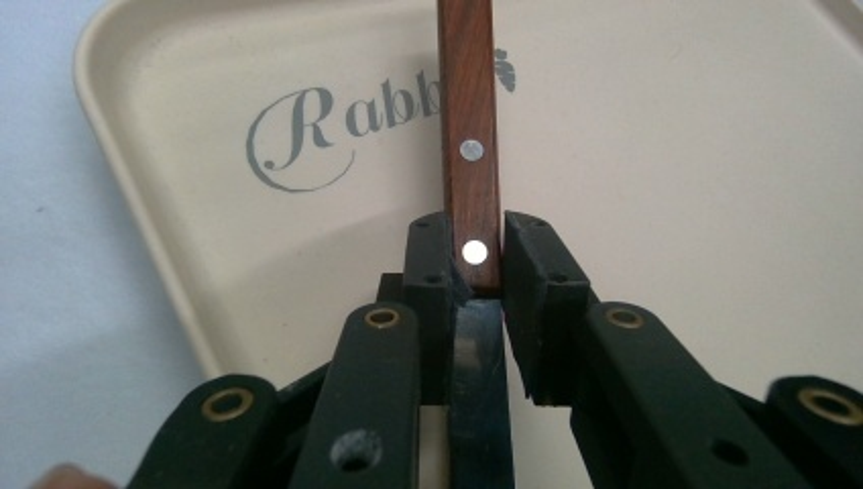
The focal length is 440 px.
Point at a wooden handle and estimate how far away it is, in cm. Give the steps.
Position in the image: (465, 37)
Edge pixels: (444, 148), (495, 146)
Apparent size = √((495 - 444)² + (148 - 146)²) = 51 px
Real size ≈ 1.1 cm
Depth = focal length · real size / apparent size = 440 · 1.1 / 51 = 9.5 cm
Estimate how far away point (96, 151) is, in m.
0.109
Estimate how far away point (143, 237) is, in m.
0.096
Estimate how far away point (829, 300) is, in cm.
16.9
